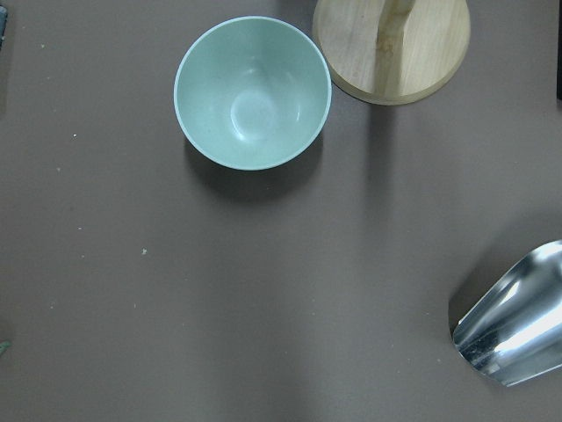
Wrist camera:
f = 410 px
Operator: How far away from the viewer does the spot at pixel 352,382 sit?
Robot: Approx. 0.374 meters.
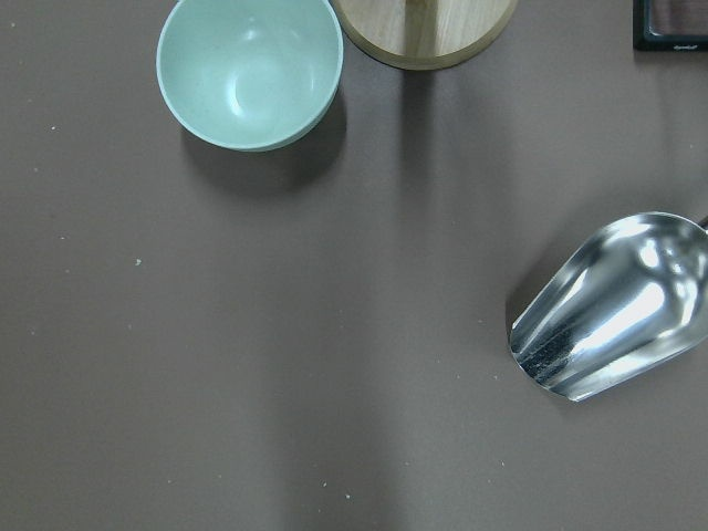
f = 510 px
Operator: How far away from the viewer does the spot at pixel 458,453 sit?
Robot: Approx. 0.380 meters.
